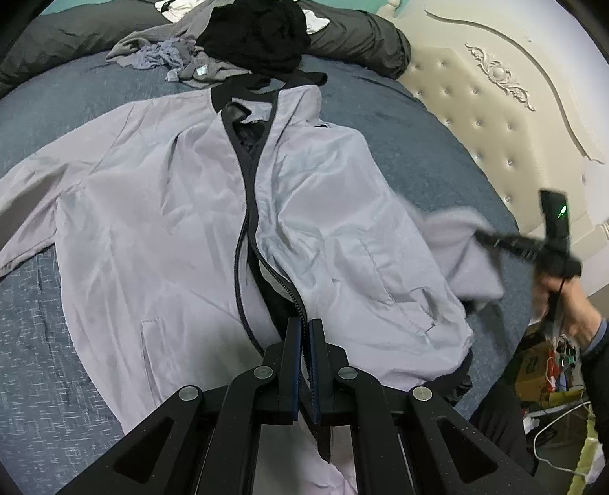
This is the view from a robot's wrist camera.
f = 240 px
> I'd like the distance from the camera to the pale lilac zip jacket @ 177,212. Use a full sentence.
The camera is separated from the pale lilac zip jacket @ 177,212 by 20.5cm.
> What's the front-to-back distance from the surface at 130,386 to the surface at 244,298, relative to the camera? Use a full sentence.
The surface at 244,298 sits deeper in the scene than the surface at 130,386, by 8.1cm.
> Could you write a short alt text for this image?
A light-coloured jacket lies on a bed beneath a black gripper, beside a tufted cream headboard.
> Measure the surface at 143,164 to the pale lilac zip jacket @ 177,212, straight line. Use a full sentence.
The vector from the surface at 143,164 to the pale lilac zip jacket @ 177,212 has a length of 7.0cm.
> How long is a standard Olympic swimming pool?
A standard Olympic swimming pool is 50 metres long.
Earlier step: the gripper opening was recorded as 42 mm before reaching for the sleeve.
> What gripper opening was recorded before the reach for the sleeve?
The recorded gripper opening was 42 mm.
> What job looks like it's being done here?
Handling or folding a jacket
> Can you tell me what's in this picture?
A pale zip-up jacket is spread out on a bed with a dark blue-grey cover, with black gripper arms in front, a hand holding a black device at the right, and a pile of clothes near the pillows.
